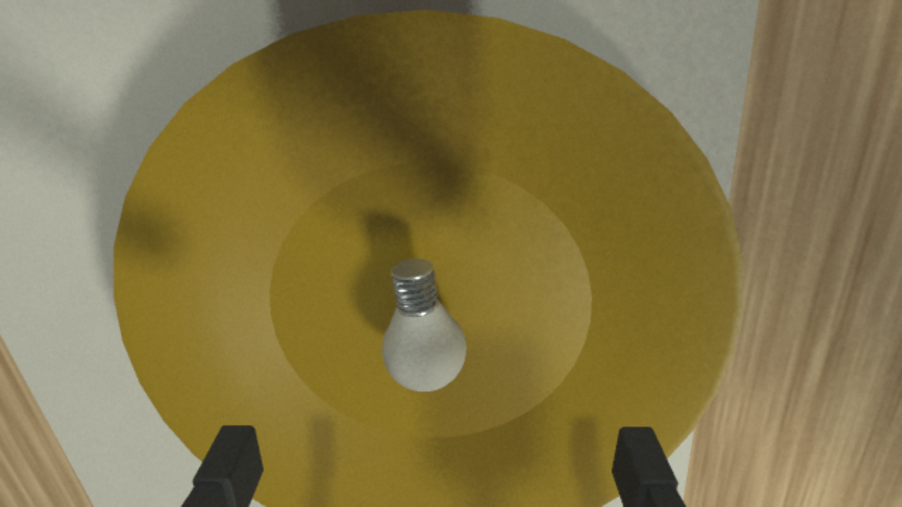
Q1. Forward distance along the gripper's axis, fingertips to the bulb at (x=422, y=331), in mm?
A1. Approx. 42 mm.

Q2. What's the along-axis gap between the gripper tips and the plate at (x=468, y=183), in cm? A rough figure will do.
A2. Something like 7 cm.

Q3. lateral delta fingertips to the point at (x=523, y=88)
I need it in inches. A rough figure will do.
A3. Looks like 1 in right.

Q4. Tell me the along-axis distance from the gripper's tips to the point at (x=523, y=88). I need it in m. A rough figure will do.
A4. Approximately 0.05 m.

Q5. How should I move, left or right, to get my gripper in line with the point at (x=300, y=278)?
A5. Left, judging by the image.

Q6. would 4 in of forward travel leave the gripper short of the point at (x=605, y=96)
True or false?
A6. False

